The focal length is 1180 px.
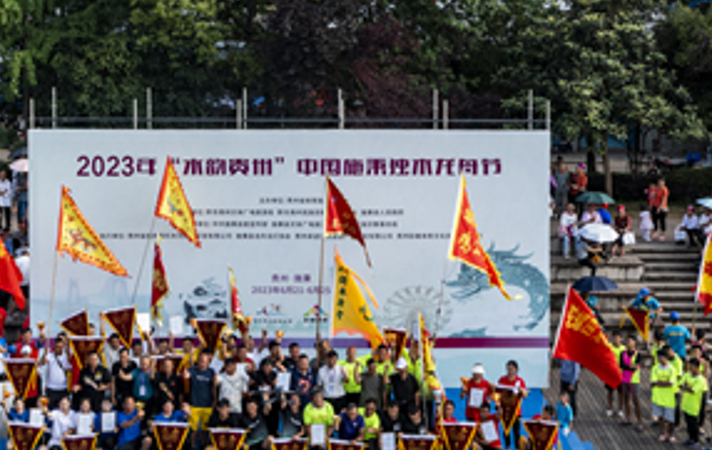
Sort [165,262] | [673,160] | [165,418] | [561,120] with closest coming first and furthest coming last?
[165,418] → [165,262] → [561,120] → [673,160]

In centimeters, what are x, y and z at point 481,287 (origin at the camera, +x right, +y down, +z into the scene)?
(216, 107, 2073)

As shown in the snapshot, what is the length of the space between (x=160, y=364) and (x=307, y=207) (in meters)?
4.41

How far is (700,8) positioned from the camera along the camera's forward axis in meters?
33.3

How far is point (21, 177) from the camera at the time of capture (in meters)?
26.4

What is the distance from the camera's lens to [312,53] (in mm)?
28713

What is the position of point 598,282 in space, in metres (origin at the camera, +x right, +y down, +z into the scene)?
(4.28, 1.00, 21.45)

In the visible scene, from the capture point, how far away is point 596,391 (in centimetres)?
2183

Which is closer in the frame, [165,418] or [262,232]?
[165,418]

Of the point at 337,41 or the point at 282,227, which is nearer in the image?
the point at 282,227

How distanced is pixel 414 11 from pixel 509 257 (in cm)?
1265

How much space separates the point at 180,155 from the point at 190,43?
10.5 meters

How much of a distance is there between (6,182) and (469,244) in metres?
13.2

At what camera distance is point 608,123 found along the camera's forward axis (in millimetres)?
30496

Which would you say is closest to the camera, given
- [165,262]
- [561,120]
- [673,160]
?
[165,262]

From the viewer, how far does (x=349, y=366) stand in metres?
17.5

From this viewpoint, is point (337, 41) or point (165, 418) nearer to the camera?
point (165, 418)

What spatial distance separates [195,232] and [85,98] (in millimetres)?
12630

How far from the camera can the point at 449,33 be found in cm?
3210

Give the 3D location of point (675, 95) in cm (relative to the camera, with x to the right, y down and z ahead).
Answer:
(848, -347, 3216)

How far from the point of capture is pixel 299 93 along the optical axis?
1157 inches

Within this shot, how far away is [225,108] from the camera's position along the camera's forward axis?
3239cm

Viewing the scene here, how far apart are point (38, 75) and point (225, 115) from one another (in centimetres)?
547
